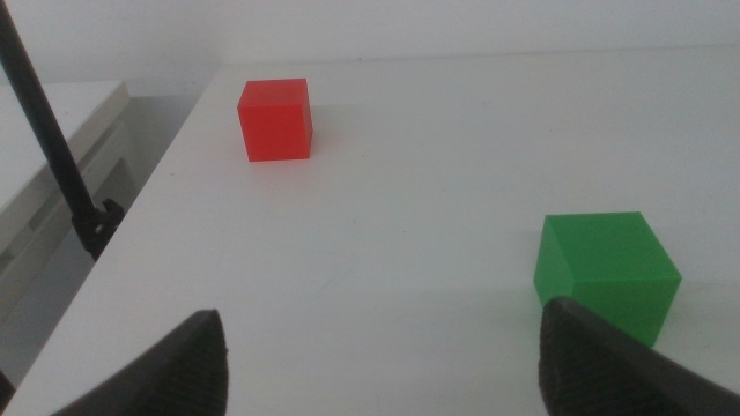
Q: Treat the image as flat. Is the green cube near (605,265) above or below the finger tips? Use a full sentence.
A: The green cube near (605,265) appears above the finger tips in the image.
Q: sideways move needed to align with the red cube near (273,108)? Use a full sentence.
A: The lateral shift required before the jaws line up with the red cube near (273,108) is 78 millimeters left.
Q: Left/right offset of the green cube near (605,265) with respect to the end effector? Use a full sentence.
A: Laterally, the green cube near (605,265) lies away from the gripper tips by 106 millimeters right.
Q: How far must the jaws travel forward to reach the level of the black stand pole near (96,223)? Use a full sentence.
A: The axial distance from the jaws to the black stand pole near (96,223) is 311 millimeters.
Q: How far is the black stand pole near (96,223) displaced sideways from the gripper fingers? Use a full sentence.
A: In the left-right direction, the black stand pole near (96,223) is displaced from the claw by 234 millimeters left.
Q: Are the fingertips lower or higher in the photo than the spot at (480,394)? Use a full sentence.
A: The fingertips are higher in the photo.
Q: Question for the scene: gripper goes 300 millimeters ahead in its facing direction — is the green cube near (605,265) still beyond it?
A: No
